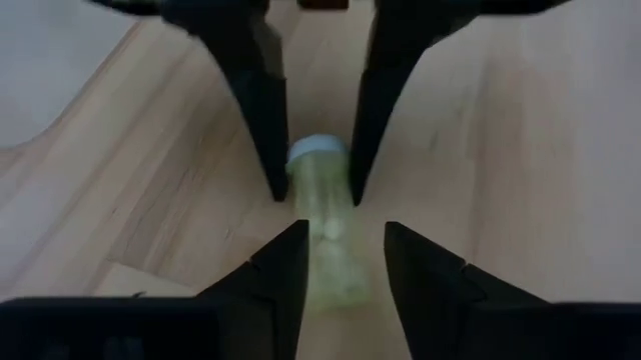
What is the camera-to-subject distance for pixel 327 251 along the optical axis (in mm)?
129

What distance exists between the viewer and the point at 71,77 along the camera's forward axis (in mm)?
172

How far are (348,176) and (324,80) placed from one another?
0.223ft

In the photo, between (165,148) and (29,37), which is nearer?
(165,148)

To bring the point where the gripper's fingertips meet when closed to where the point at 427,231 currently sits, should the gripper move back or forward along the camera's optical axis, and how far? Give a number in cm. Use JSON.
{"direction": "forward", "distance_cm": 3.0}

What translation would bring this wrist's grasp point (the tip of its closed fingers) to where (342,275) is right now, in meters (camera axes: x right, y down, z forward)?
(-0.003, 0.017, 0.017)

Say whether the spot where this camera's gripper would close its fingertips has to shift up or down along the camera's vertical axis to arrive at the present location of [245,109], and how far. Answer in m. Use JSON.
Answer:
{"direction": "up", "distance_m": 0.047}

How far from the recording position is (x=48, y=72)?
174mm

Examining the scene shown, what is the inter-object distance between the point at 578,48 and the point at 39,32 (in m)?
0.320

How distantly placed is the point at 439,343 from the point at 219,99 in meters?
0.150

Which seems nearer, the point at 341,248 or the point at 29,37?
the point at 341,248

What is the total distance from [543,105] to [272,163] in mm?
148

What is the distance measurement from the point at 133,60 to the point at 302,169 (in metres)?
0.127

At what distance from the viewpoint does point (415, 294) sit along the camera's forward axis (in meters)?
0.081

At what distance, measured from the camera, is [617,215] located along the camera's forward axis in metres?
0.144

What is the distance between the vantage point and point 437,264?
0.074m

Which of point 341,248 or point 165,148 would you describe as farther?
point 165,148

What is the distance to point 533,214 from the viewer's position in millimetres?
144

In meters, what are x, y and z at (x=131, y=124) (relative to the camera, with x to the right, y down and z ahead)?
(-0.096, -0.030, 0.161)

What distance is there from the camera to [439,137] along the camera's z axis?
161mm

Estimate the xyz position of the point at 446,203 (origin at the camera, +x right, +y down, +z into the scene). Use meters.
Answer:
(0.055, 0.009, 0.145)

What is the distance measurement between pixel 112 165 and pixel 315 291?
11.1cm

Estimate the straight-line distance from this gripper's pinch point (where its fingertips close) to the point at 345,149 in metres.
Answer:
0.042

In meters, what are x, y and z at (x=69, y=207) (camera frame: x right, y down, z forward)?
(-0.111, 0.010, 0.141)

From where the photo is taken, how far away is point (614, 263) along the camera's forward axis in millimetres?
135

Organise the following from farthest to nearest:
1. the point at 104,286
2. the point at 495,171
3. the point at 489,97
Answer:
the point at 489,97
the point at 495,171
the point at 104,286

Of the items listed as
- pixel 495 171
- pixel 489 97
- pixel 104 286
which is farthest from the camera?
pixel 489 97
